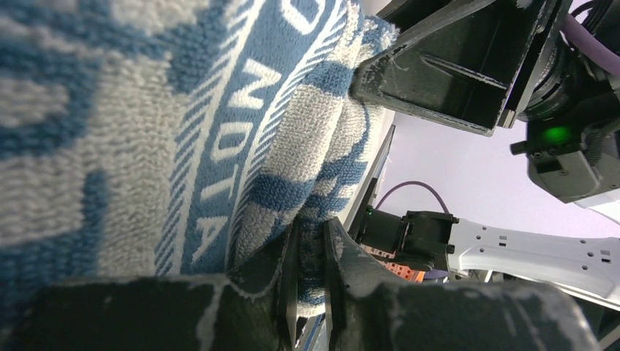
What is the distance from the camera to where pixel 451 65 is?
138mm

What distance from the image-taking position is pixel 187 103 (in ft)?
0.228

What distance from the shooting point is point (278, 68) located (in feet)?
0.297

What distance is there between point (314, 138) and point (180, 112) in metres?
0.049

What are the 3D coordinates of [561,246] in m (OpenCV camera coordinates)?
(0.311, 0.088, 0.394)

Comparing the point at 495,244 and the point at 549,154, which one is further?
the point at 495,244

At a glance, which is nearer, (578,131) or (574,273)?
(578,131)

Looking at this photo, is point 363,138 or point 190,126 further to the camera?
point 363,138

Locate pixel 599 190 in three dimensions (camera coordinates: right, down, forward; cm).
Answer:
(22.0, 1.1, 24.1)

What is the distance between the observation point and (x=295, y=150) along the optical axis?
110mm

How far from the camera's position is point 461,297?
0.105 feet

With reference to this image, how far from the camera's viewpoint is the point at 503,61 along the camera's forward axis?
0.146 metres

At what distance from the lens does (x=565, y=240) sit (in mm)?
397

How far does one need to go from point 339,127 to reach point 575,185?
8.74 inches

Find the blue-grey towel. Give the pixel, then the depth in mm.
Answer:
(219, 140), 83 mm

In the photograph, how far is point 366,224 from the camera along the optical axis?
0.504 metres

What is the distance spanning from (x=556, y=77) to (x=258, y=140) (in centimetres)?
19.4

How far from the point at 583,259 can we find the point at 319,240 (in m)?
0.417
